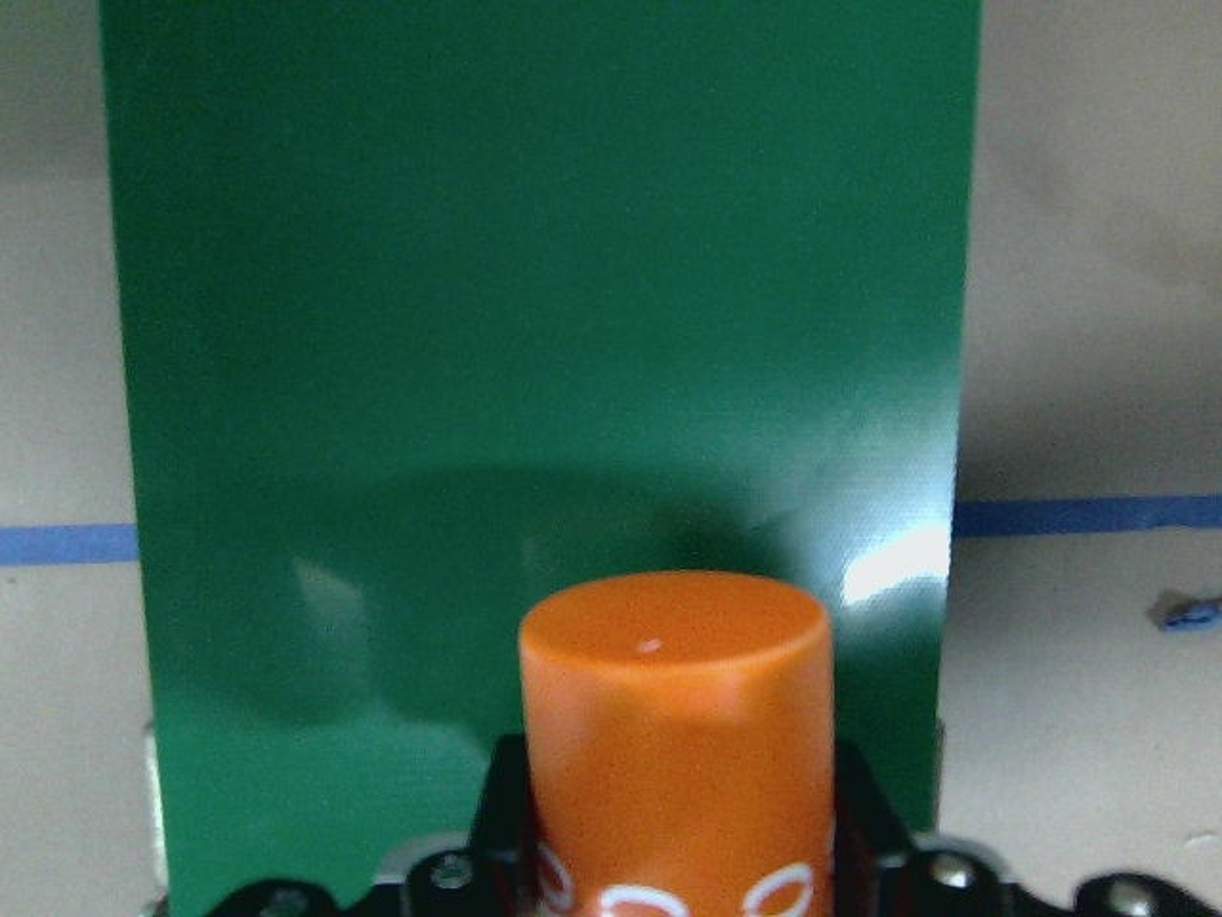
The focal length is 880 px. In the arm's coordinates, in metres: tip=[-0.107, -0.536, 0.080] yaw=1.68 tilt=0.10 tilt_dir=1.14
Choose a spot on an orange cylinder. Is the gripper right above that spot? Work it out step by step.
Orange cylinder: pixel (676, 688)
Going straight down, the gripper lands at: (675, 752)
Gap right in the picture ≈ -0.007 m
Gap up in the picture ≈ 0.035 m
Picture right, in the arm's axes = (cos(yaw), sin(yaw)) = (cos(1.68), sin(1.68)) = (-0.109, 0.994)
Picture up, in the arm's axes = (-sin(yaw), cos(yaw)) = (-0.994, -0.109)
Move = gap right × picture right + gap up × picture up = -0.007 × (-0.109, 0.994) + 0.035 × (-0.994, -0.109) = (-0.034, -0.011) m
New position = tip + move = (-0.107, -0.536) + (-0.034, -0.011) = (-0.141, -0.547) m
Distance to move = √((-0.034)² + (-0.011)²) = 0.036 m
Lined up (within 0.02 m)? 0.036 ≥ 0.02, so no
